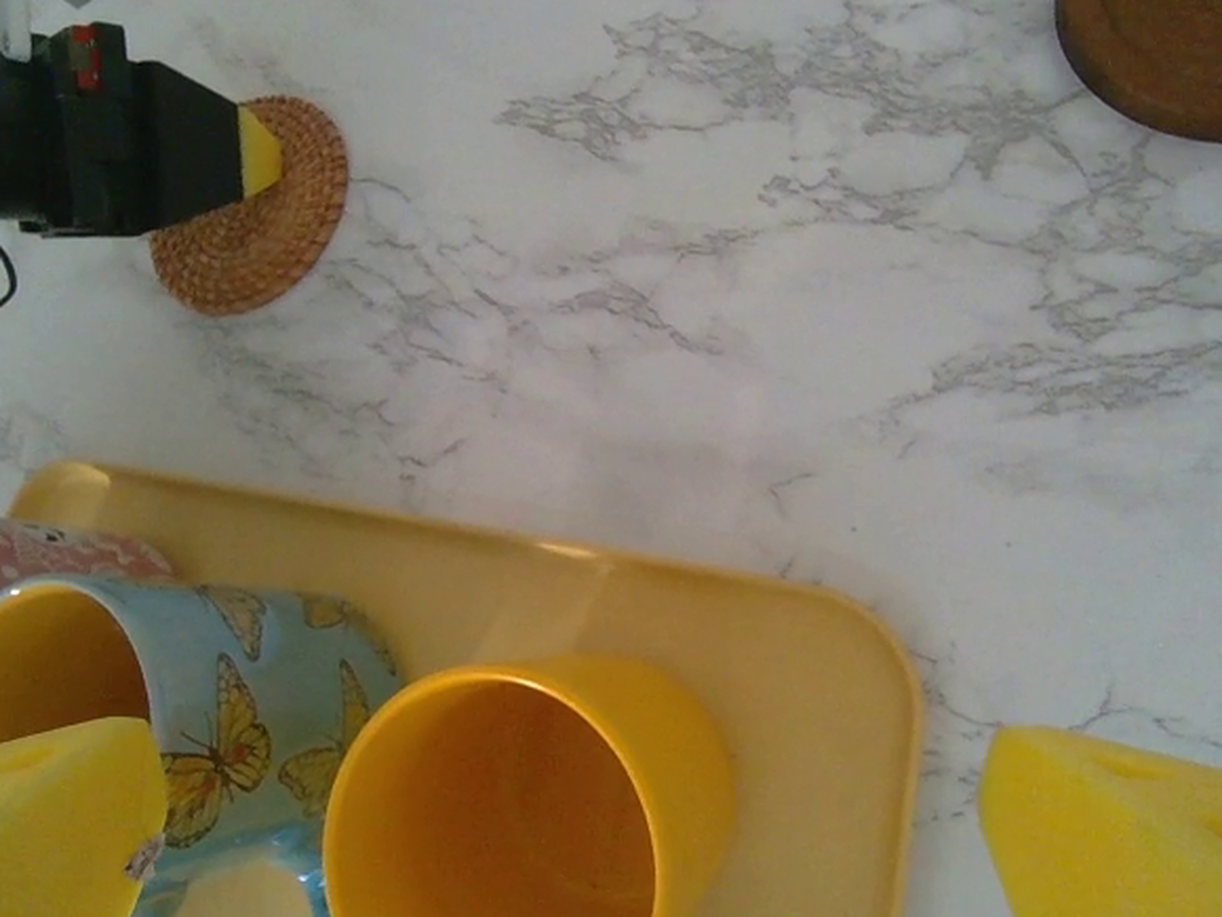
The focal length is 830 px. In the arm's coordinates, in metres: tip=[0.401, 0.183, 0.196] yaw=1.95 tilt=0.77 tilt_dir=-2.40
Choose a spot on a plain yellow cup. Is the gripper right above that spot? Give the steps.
Plain yellow cup: at (546, 802)
Spot straight below the gripper: (763, 711)
Offset right in the image ≈ -0.069 m
Offset up in the image ≈ -0.027 m
Image right, in the arm's axes = (cos(yaw), sin(yaw)) = (cos(1.95), sin(1.95)) = (-0.370, 0.929)
Image up, in the arm's axes = (-sin(yaw), cos(yaw)) = (-0.929, -0.370)
Move = offset right × image right + offset up × image up = -0.069 × (-0.370, 0.929) + (-0.027) × (-0.929, -0.370) = (0.051, -0.054) m
Goal = tip + move = (0.401, 0.183) + (0.051, -0.054) = (0.452, 0.129) m
Distance to move = √(0.051² + (-0.054)²) = 0.074 m
Lined up (within 0.02 m)? 0.074 ≥ 0.02, so no
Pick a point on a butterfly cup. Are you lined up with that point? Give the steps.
Butterfly cup: at (255, 686)
Spot straight below the gripper: (763, 711)
Offset right in the image ≈ -0.124 m
Offset up in the image ≈ 0.007 m
Image right, in the arm's axes = (cos(yaw), sin(yaw)) = (cos(1.95), sin(1.95)) = (-0.370, 0.929)
Image up, in the arm's axes = (-sin(yaw), cos(yaw)) = (-0.929, -0.370)
Move = offset right × image right + offset up × image up = -0.124 × (-0.370, 0.929) + 0.007 × (-0.929, -0.370) = (0.039, -0.118) m
Goal = tip + move = (0.401, 0.183) + (0.039, -0.118) = (0.440, 0.065) m
Distance to move = √(0.039² + (-0.118)²) = 0.124 m
Lined up (within 0.02 m)? 0.124 ≥ 0.02, so no
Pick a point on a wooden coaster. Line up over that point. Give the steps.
Wooden coaster: at (237, 258)
Spot straight below the gripper: (763, 711)
Offset right in the image ≈ -0.217 m
Offset up in the image ≈ 0.190 m
Image right, in the arm's axes = (cos(yaw), sin(yaw)) = (cos(1.95), sin(1.95)) = (-0.370, 0.929)
Image up, in the arm's axes = (-sin(yaw), cos(yaw)) = (-0.929, -0.370)
Move = offset right × image right + offset up × image up = -0.217 × (-0.370, 0.929) + 0.190 × (-0.929, -0.370) = (-0.096, -0.272) m
Goal = tip + move = (0.401, 0.183) + (-0.096, -0.272) = (0.305, -0.089) m
Distance to move = √((-0.096)² + (-0.272)²) = 0.288 m
Lined up to begin with (within 0.02 m)? 0.288 ≥ 0.02, so no
